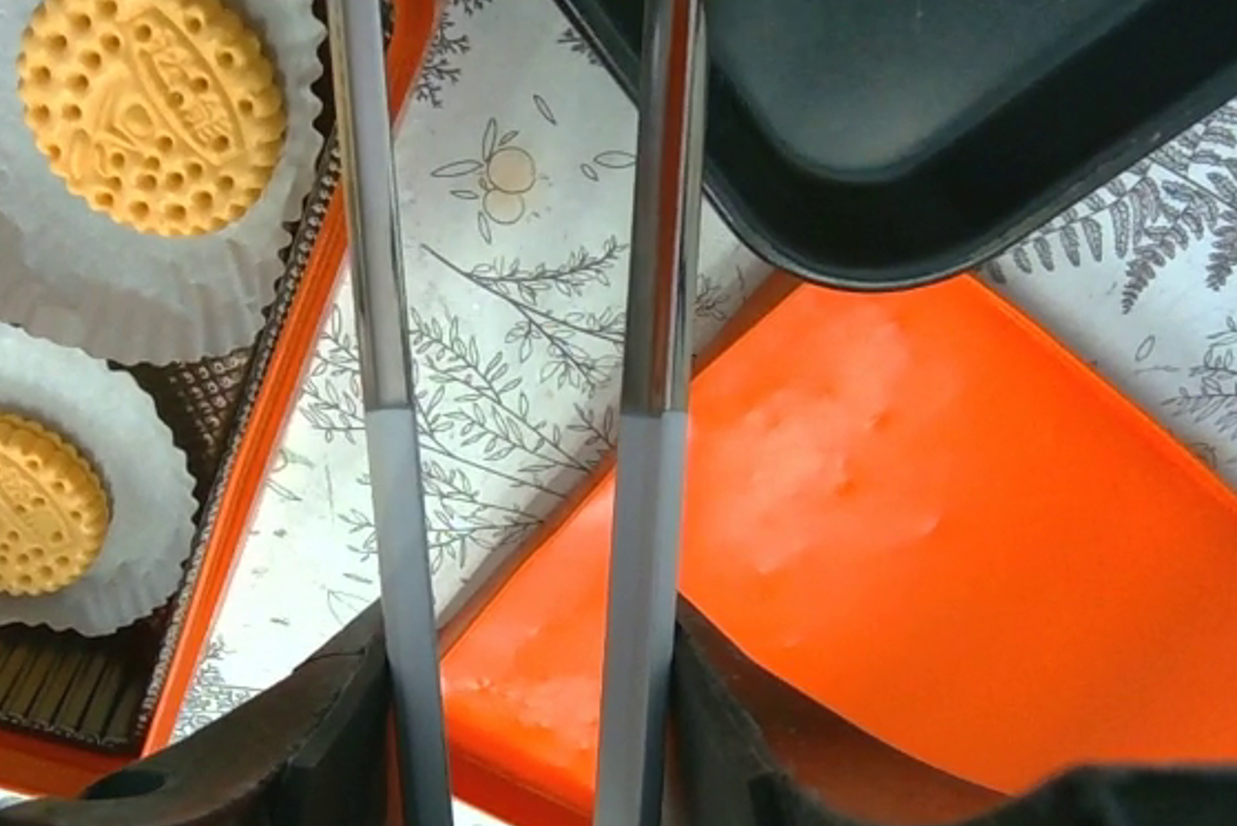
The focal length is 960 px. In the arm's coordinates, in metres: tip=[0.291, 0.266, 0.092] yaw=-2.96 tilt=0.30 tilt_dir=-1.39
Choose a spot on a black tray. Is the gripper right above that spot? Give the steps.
Black tray: at (954, 71)
Going straight down, the gripper lands at: (536, 349)
Gap right in the image ≈ 0.083 m
Gap up in the image ≈ 0.060 m
Image right, in the arm's axes = (cos(yaw), sin(yaw)) = (cos(-2.96), sin(-2.96)) = (-0.984, -0.181)
Image up, in the arm's axes = (-sin(yaw), cos(yaw)) = (0.181, -0.984)
Move = gap right × image right + gap up × image up = 0.083 × (-0.984, -0.181) + 0.060 × (0.181, -0.984) = (-0.071, -0.074) m
Goal = tip + move = (0.291, 0.266) + (-0.071, -0.074) = (0.220, 0.192) m
Length of the move = √((-0.071)² + (-0.074)²) = 0.103 m
Lined up (within 0.02 m)? 0.103 ≥ 0.02, so no
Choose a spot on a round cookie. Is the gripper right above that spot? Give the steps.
Round cookie: at (147, 71)
Going straight down, the gripper lands at: (536, 349)
Gap right in the image ≈ -0.069 m
Gap up in the image ≈ 0.066 m
Image right, in the arm's axes = (cos(yaw), sin(yaw)) = (cos(-2.96), sin(-2.96)) = (-0.984, -0.181)
Image up, in the arm's axes = (-sin(yaw), cos(yaw)) = (0.181, -0.984)
Move = gap right × image right + gap up × image up = -0.069 × (-0.984, -0.181) + 0.066 × (0.181, -0.984) = (0.080, -0.052) m
Goal = tip + move = (0.291, 0.266) + (0.080, -0.052) = (0.371, 0.214) m
Length of the move = √(0.080² + (-0.052)²) = 0.095 m
Lined up (within 0.02 m)? 0.095 ≥ 0.02, so no
